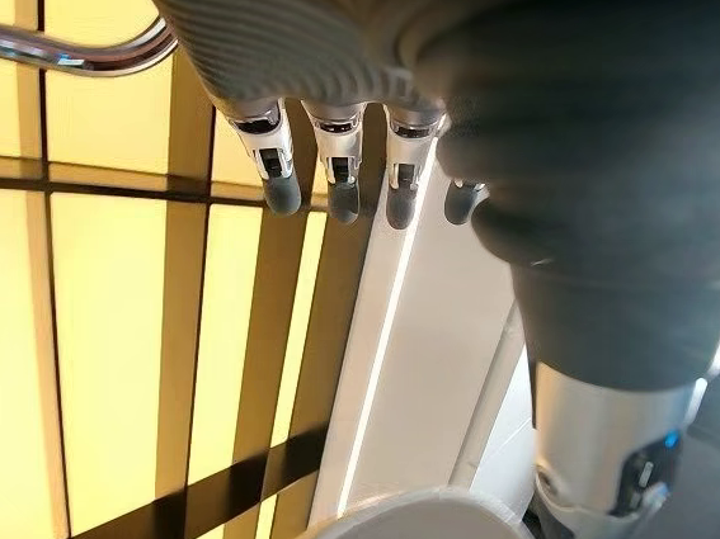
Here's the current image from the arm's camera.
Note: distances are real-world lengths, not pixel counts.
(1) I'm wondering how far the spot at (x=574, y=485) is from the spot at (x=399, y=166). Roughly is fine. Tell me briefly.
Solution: They're about 128 mm apart.
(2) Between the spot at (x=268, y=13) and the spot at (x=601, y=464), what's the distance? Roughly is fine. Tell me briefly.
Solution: approx 98 mm
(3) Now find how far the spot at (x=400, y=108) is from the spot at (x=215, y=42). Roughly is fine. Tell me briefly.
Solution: Looks like 48 mm.
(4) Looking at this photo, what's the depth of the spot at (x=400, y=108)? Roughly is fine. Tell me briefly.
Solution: Maybe 111 mm.
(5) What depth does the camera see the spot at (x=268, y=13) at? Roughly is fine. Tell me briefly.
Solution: 75 mm, roughly.
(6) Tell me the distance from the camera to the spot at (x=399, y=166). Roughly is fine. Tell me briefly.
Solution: Somewhere near 166 mm.
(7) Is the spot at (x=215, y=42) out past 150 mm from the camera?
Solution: no
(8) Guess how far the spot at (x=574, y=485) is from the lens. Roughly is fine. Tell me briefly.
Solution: Around 69 mm.
